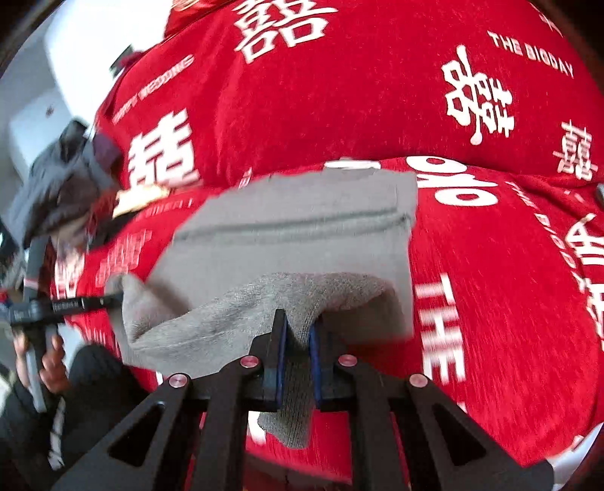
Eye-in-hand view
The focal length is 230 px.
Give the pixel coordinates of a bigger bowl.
I can't find the bigger bowl in this picture.
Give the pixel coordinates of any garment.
(294, 241)
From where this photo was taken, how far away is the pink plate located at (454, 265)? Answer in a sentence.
I can't see the pink plate here.
